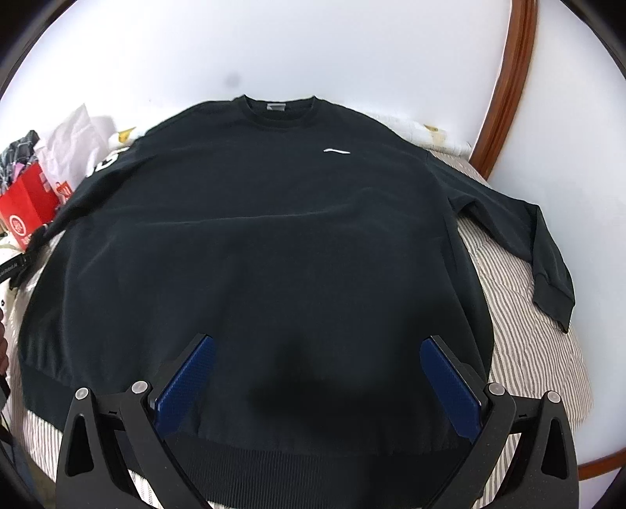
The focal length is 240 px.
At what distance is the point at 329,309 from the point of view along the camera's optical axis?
0.18 m

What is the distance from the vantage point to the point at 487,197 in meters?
0.36

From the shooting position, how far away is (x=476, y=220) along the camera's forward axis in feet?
1.12

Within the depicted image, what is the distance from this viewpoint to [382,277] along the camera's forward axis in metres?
0.21

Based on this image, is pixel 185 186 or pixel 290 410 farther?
pixel 185 186

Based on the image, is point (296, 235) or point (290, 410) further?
point (296, 235)

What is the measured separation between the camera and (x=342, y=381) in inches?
5.98

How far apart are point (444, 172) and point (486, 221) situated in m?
0.15

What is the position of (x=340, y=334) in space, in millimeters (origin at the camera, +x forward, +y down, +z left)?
(174, 49, -15)

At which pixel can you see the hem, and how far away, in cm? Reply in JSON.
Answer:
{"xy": [313, 466], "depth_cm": 11.8}

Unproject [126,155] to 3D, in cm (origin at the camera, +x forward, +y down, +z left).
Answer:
(31.6, -21.5, 36.8)

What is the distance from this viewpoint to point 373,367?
159 mm

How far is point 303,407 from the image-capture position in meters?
0.14

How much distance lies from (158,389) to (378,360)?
142mm

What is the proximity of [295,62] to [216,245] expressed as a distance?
1.449 ft

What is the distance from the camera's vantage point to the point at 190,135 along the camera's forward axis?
358mm

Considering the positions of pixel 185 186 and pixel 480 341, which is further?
pixel 185 186

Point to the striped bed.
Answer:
[527, 352]

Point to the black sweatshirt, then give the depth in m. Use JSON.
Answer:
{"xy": [273, 234], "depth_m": 0.225}

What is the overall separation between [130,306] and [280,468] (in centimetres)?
17.1
